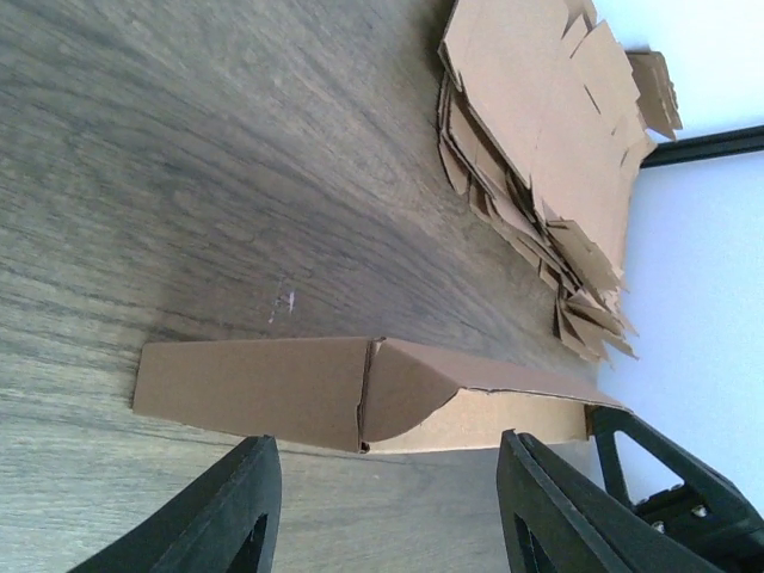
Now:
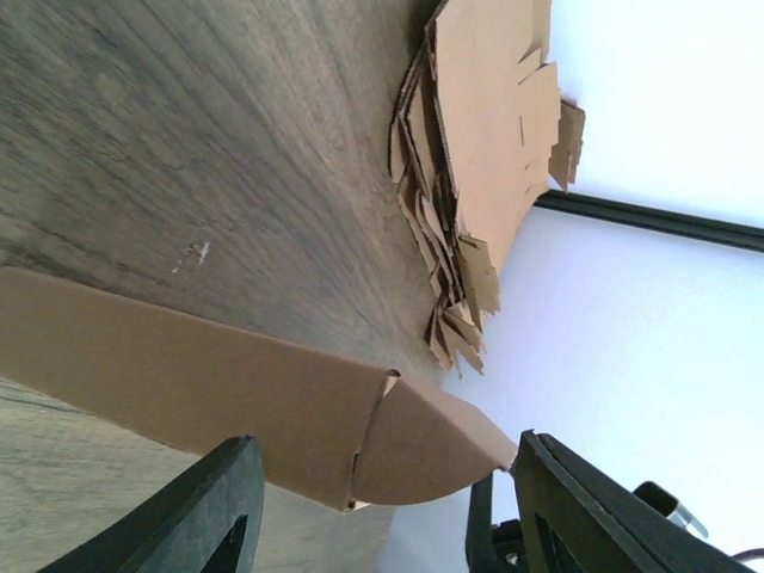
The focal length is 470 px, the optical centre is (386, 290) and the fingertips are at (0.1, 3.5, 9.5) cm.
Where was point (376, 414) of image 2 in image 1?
[369, 372]
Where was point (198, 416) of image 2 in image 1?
[258, 407]
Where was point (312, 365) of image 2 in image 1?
[321, 348]
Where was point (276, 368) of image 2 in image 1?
[300, 358]
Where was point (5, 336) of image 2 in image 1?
[152, 389]
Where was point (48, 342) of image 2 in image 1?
[174, 385]
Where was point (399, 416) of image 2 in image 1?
[386, 369]
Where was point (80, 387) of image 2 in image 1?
[196, 411]
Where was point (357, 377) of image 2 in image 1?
[351, 348]
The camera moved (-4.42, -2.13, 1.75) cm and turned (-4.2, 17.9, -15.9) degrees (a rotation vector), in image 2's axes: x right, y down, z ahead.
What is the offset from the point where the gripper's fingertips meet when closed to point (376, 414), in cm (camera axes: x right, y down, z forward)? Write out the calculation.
Match in image 1: (369, 372)
Lens distortion: small
Corrected for the turn = (369, 372) rotated by (4.2, -17.9, 15.9) degrees = (199, 312)
Parallax in x = 199 - 376 = -177 px
Pixels from centre = 199 - 386 = -187 px
Depth = (focal length * move right - pixels from centre * move ahead) / parallax = (470 * (-4.42) - (-187) * 1.75) / (-177) = (-2077.4 - (-327.25)) / (-177) = -1750.15 / (-177) = 9.9 cm
Right of the camera = (x - centre x) * depth / focal length = (376 - 386) * 9.9 / 470 = -0.2 cm
Down from the camera = (y - centre y) * depth / focal length = (414 - 290) * 9.9 / 470 = 2.6 cm
Offset = (right, down, depth) - fingertips = (-0.2, 2.6, 9.9) - (0.1, 3.5, 9.5) = (-0.3, -0.9, 0.4) cm
Would closing now pinch that exact spot? maybe
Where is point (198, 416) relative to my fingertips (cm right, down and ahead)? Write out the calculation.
Match in image 1: (258, 407)
Lens distortion: small
Corrected for the turn = (258, 407) rotated by (4.2, -17.9, 15.9) degrees = (56, 320)
Parallax in x = 56 - 198 = -142 px
Pixels from centre = 56 - 386 = -330 px
Depth = (focal length * move right - pixels from centre * move ahead) / parallax = (470 * (-4.42) - (-330) * 1.75) / (-142) = (-2077.4 - (-577.5)) / (-142) = -1499.9 / (-142) = 10.6 cm
Right of the camera = (x - centre x) * depth / focal length = (198 - 386) * 10.6 / 470 = -4.2 cm
Down from the camera = (y - centre y) * depth / focal length = (416 - 290) * 10.6 / 470 = 2.8 cm
Offset = (right, down, depth) - fingertips = (-4.2, 2.8, 10.6) - (0.1, 3.5, 9.5) = (-4.3, -0.7, 1.1) cm
Would closing now pinch that exact spot? maybe
